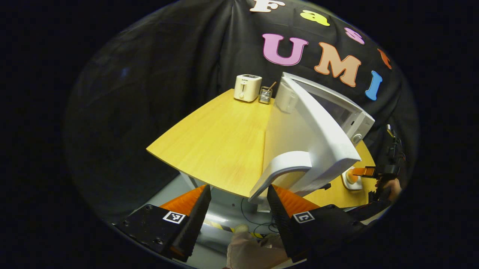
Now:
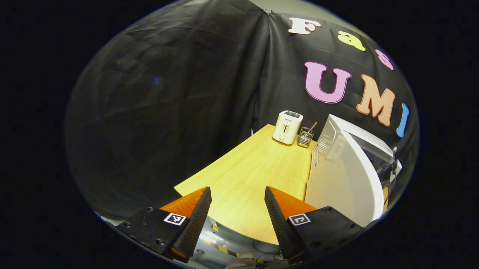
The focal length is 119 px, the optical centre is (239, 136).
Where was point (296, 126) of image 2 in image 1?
[254, 85]
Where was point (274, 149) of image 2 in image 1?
[235, 106]
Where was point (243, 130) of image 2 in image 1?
[208, 97]
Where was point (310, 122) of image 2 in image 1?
[270, 83]
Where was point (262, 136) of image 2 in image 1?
[224, 98]
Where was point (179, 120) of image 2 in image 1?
[147, 94]
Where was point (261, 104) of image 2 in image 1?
[223, 72]
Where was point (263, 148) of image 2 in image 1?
[224, 106]
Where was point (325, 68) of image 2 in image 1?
[281, 37]
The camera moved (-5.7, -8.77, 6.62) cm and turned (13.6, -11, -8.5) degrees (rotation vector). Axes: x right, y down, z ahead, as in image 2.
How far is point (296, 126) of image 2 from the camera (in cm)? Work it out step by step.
Same point in image 1: (254, 85)
Lens distortion: too large to triangulate
Depth ≈ 55.6 cm
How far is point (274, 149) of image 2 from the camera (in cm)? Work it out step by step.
Same point in image 1: (235, 106)
Lens distortion: too large to triangulate
Depth ≈ 54.8 cm
